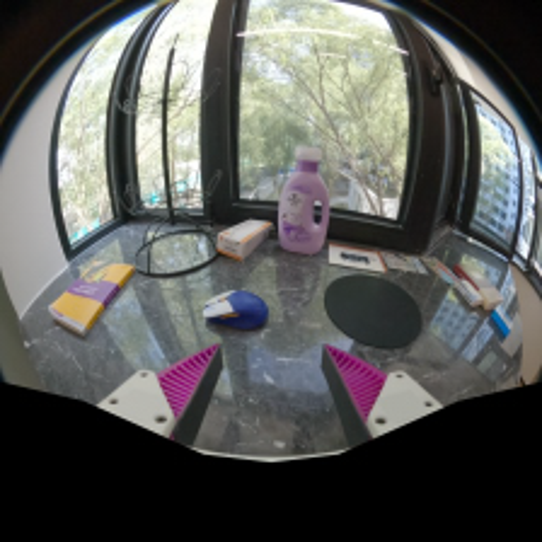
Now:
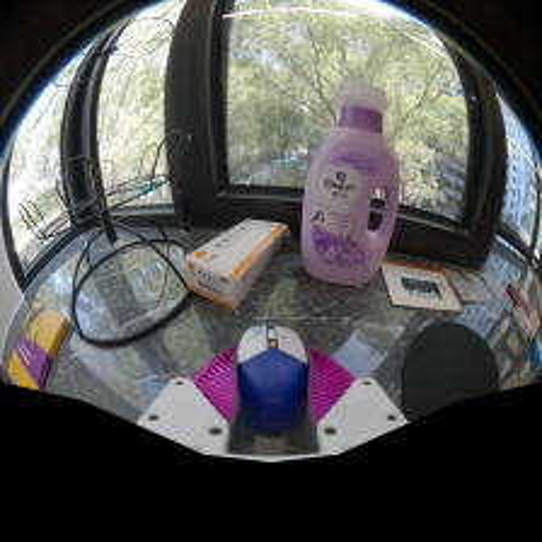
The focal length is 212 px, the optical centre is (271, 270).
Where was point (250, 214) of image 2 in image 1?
[252, 215]
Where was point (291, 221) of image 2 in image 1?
[275, 221]
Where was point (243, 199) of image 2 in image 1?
[248, 208]
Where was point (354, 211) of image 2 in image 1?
[302, 212]
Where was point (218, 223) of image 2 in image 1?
[232, 222]
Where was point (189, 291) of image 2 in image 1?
[218, 252]
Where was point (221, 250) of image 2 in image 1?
[236, 231]
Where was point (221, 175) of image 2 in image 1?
[235, 192]
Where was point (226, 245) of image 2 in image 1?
[238, 229]
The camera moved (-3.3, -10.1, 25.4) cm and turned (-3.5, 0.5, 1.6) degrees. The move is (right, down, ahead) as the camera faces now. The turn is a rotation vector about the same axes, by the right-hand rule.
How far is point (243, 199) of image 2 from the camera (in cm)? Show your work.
Match in image 1: (248, 208)
Lens distortion: small
With the camera's turn undone = (248, 208) rotated by (3.5, -0.5, -1.6) degrees = (244, 194)
Disparity in y = 194 − 199 = -5 px, too small to triangulate
Depth by eye ≈ 36.2 cm
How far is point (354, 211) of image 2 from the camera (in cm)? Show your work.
Match in image 1: (302, 212)
Lens distortion: too large to triangulate
Depth by eye ≈ 22.9 cm
